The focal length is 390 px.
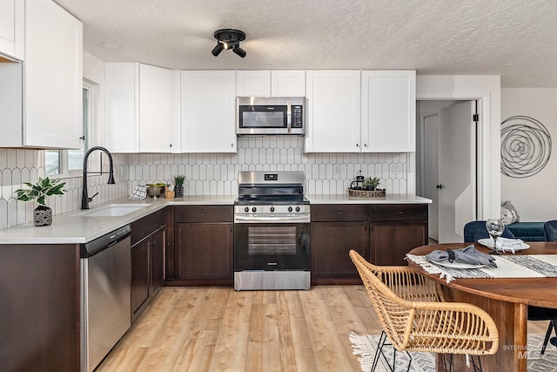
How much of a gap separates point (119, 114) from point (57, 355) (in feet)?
8.22

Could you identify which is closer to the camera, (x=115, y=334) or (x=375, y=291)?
(x=375, y=291)

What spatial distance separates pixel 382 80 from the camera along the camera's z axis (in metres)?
4.22

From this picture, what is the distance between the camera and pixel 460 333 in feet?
5.71

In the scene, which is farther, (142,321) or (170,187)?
(170,187)

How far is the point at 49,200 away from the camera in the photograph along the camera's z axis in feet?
9.59

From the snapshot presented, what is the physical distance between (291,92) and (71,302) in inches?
116

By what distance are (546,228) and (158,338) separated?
2855 mm

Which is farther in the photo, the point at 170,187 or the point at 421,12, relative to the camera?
the point at 170,187

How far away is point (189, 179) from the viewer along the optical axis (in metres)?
4.62

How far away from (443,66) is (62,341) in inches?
161

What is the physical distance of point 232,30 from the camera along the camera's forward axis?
2.94 m

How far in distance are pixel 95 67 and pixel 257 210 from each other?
206 cm

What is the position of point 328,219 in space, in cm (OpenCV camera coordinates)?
(51, 34, 401)

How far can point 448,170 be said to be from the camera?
5.34m

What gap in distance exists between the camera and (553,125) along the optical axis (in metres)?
5.55

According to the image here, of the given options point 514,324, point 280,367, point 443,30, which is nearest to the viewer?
point 514,324

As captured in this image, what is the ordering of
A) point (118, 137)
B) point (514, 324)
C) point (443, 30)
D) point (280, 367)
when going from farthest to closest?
point (118, 137)
point (443, 30)
point (280, 367)
point (514, 324)

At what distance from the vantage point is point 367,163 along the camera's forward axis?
15.3 ft

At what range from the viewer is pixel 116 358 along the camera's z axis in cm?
253

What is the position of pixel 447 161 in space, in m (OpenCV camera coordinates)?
(2.32, -0.33, 5.37)

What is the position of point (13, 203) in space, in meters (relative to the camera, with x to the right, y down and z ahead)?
(-1.71, 0.11, 2.52)

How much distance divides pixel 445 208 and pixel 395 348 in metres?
4.08
